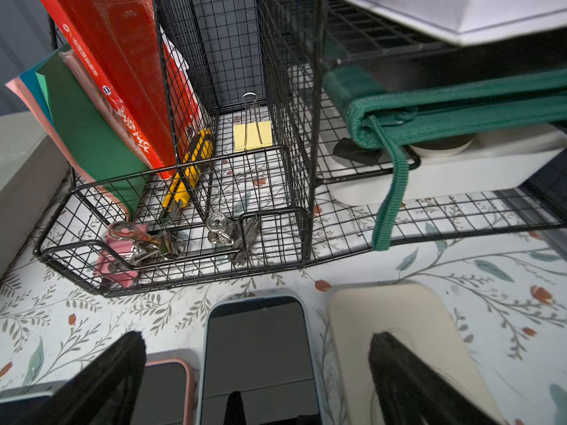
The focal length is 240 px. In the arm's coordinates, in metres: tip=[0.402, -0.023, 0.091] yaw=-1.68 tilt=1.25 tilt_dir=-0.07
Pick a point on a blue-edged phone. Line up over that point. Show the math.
Blue-edged phone: at (257, 353)
Going straight down, the gripper lands at: (277, 386)
Gap right in the image ≈ -0.013 m
Gap up in the image ≈ 0.017 m
Image right, in the arm's axes = (cos(yaw), sin(yaw)) = (cos(-1.68), sin(-1.68)) = (-0.109, -0.994)
Image up, in the arm's axes = (-sin(yaw), cos(yaw)) = (0.994, -0.109)
Move = gap right × image right + gap up × image up = -0.013 × (-0.109, -0.994) + 0.017 × (0.994, -0.109) = (0.018, 0.011) m
New position = tip + move = (0.402, -0.023) + (0.018, 0.011) = (0.420, -0.012) m
Length of the move = √(0.018² + 0.011²) = 0.021 m
Lined up already (within 0.02 m)? 0.021 ≥ 0.02, so no
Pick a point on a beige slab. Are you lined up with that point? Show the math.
Beige slab: at (401, 316)
Going straight down, the gripper lands at: (277, 386)
Gap right in the image ≈ 0.089 m
Gap up in the image ≈ 0.037 m
Image right, in the arm's axes = (cos(yaw), sin(yaw)) = (cos(-1.68), sin(-1.68)) = (-0.109, -0.994)
Image up, in the arm's axes = (-sin(yaw), cos(yaw)) = (0.994, -0.109)
Move = gap right × image right + gap up × image up = 0.089 × (-0.109, -0.994) + 0.037 × (0.994, -0.109) = (0.027, -0.092) m
New position = tip + move = (0.402, -0.023) + (0.027, -0.092) = (0.429, -0.115) m
Length of the move = √(0.027² + (-0.092)²) = 0.096 m
Lined up (within 0.02 m)? 0.096 ≥ 0.02, so no
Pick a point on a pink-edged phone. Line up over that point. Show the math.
Pink-edged phone: at (165, 390)
Going straight down, the gripper lands at: (277, 386)
Gap right in the image ≈ -0.072 m
Gap up in the image ≈ -0.001 m
Image right, in the arm's axes = (cos(yaw), sin(yaw)) = (cos(-1.68), sin(-1.68)) = (-0.109, -0.994)
Image up, in the arm's axes = (-sin(yaw), cos(yaw)) = (0.994, -0.109)
Move = gap right × image right + gap up × image up = -0.072 × (-0.109, -0.994) + (-0.001) × (0.994, -0.109) = (0.007, 0.072) m
New position = tip + move = (0.402, -0.023) + (0.007, 0.072) = (0.409, 0.049) m
Length of the move = √(0.007² + 0.072²) = 0.072 m
Lined up already (within 0.02 m)? 0.072 ≥ 0.02, so no
